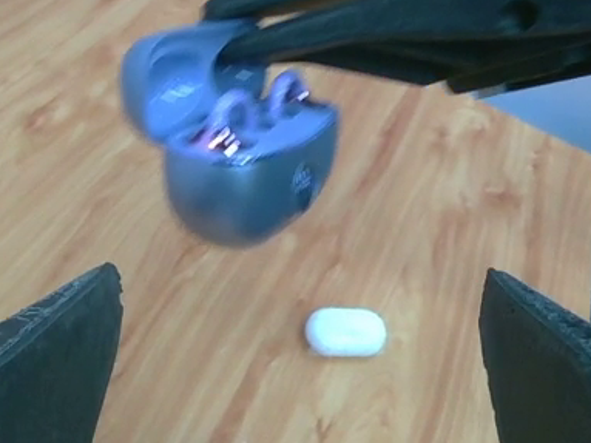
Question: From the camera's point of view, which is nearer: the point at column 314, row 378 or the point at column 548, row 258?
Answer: point at column 314, row 378

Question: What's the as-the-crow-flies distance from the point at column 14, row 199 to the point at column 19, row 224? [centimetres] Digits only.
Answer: 2.7

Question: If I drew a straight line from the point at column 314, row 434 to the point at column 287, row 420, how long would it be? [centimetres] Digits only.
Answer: 2.2

